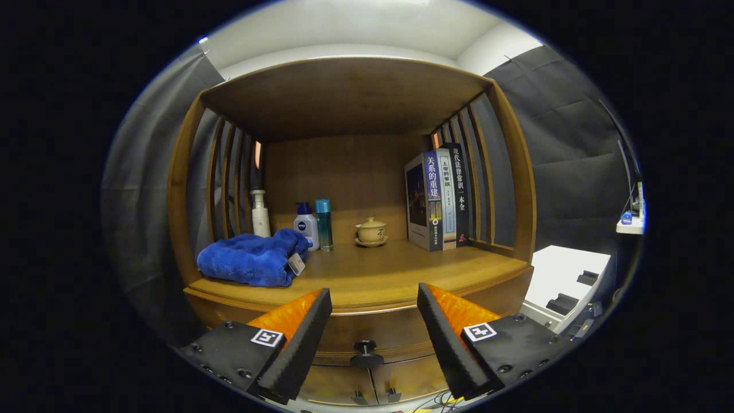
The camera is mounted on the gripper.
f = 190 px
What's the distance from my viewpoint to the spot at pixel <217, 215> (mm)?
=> The z-distance from the camera to the spot at pixel <217, 215> is 279 mm.
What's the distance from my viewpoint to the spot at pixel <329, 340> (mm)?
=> The z-distance from the camera to the spot at pixel <329, 340> is 174 mm.
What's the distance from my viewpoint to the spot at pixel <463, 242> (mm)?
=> The z-distance from the camera to the spot at pixel <463, 242> is 393 mm.
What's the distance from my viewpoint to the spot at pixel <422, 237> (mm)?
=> The z-distance from the camera to the spot at pixel <422, 237> is 430 mm.
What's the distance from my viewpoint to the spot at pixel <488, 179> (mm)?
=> The z-distance from the camera to the spot at pixel <488, 179> is 313 mm.
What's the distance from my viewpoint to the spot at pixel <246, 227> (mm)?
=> The z-distance from the camera to the spot at pixel <246, 227> is 400 mm.
